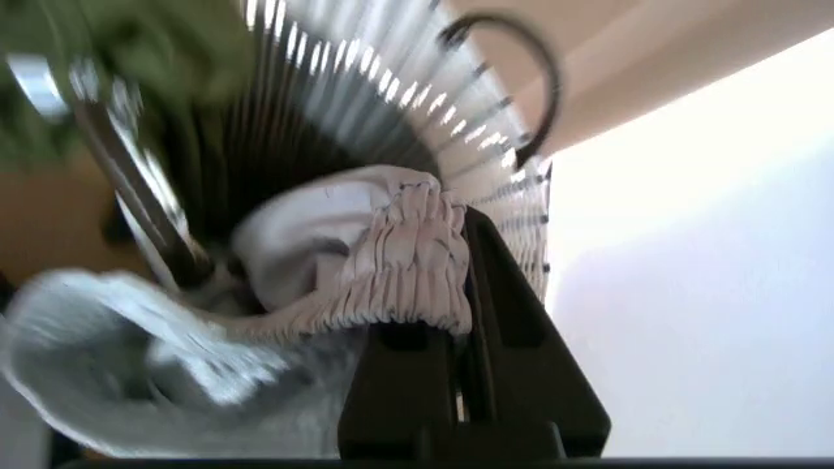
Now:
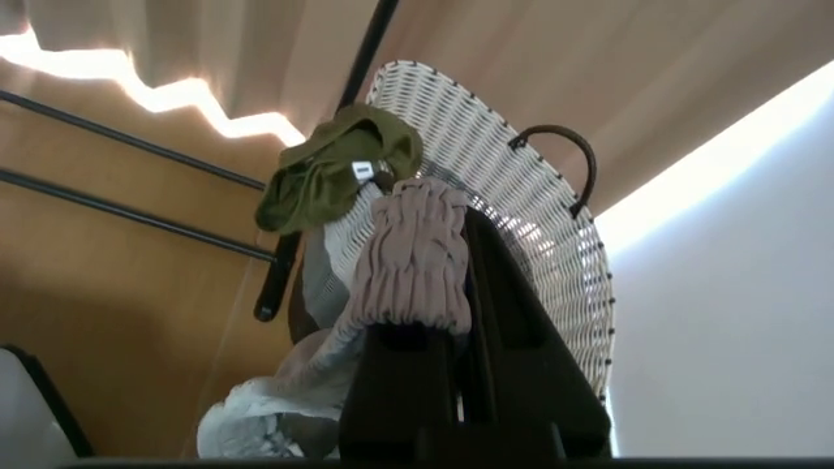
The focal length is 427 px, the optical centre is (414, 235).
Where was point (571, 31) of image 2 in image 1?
out of view
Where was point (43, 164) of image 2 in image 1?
out of view
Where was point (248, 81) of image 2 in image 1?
out of view
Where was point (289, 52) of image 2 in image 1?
out of view
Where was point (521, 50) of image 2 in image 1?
out of view
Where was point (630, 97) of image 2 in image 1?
out of view
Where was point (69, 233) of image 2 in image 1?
out of view
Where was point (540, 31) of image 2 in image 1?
out of view
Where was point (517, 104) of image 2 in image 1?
out of view
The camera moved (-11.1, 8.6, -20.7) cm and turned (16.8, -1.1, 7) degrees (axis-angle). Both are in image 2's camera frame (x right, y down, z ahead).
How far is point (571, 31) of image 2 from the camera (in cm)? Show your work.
Match in image 1: out of view, so can't triangulate
Depth ≈ 82.2 cm
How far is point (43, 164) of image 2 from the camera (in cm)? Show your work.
Match in image 1: out of view, so can't triangulate
Depth ≈ 67.7 cm
